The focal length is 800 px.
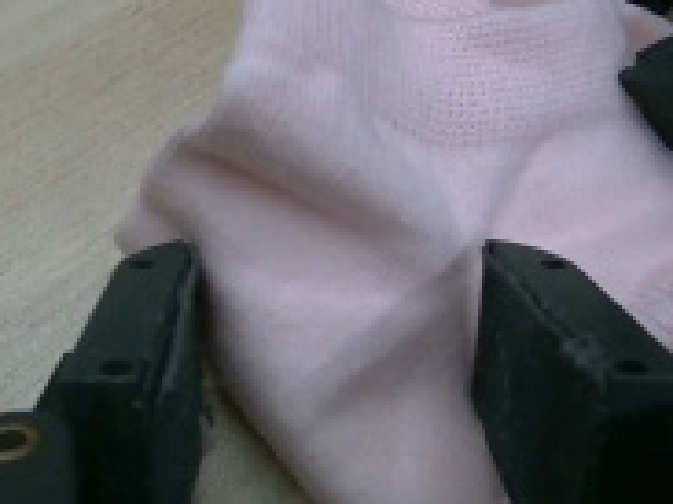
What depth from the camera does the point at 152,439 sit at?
0.224 ft

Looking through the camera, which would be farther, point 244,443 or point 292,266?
point 244,443

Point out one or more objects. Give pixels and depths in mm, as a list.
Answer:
- sock (457, 178): 96 mm

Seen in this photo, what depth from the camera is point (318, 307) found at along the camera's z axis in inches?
3.57

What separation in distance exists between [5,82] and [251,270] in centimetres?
6.2

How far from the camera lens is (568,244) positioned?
10.0 cm

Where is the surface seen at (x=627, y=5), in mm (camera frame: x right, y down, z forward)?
(46, -40, 131)

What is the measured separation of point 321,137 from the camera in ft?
0.276

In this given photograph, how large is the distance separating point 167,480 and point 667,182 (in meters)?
0.081

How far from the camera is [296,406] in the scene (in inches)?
3.99

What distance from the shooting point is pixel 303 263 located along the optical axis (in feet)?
0.295

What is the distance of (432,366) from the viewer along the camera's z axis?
94mm

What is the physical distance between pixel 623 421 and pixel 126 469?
0.137 feet

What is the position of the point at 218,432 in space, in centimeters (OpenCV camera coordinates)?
(-1.6, 2.5, 11.0)

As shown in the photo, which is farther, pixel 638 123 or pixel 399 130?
pixel 638 123

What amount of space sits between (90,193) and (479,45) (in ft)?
0.199

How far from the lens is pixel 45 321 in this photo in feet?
0.360
